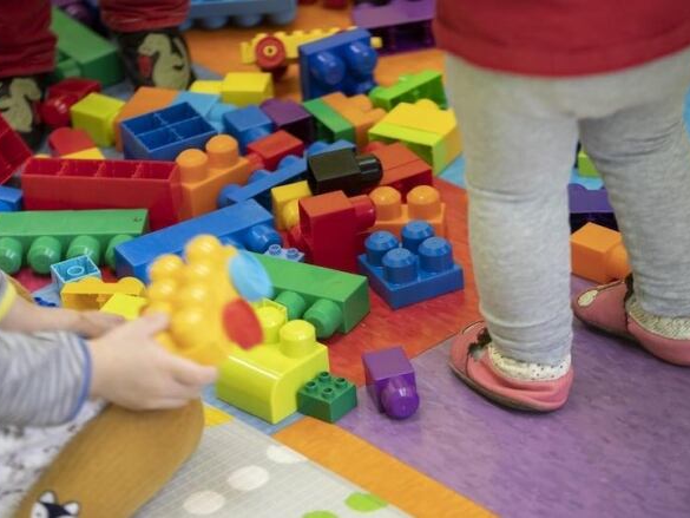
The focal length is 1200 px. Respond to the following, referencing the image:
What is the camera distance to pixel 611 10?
0.97m

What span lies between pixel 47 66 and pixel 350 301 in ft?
2.44

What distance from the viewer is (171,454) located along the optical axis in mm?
1047

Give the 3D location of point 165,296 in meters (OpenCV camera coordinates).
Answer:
(-0.14, 0.03, 0.92)

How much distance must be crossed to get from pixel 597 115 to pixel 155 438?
47 centimetres

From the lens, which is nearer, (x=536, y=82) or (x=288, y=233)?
(x=536, y=82)

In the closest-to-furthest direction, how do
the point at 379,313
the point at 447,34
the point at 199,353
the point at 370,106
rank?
1. the point at 199,353
2. the point at 447,34
3. the point at 379,313
4. the point at 370,106

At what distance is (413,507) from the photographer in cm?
110

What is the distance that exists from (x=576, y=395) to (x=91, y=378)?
540 mm

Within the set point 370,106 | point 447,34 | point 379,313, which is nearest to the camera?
point 447,34

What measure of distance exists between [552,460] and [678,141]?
0.32 metres

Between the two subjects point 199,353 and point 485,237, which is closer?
point 199,353

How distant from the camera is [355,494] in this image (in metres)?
1.06

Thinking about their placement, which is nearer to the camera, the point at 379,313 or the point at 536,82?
the point at 536,82

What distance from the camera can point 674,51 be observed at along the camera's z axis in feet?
3.33

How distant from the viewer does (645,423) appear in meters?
1.18

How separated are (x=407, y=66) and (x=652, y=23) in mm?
938

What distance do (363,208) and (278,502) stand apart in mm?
442

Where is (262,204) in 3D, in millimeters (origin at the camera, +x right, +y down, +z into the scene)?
(-106, -70, 1546)

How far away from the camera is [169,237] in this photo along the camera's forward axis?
1434 mm

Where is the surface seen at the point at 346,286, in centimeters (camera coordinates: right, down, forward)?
(0, 3, 133)

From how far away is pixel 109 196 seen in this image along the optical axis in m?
1.51

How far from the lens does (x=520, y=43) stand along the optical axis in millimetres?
988
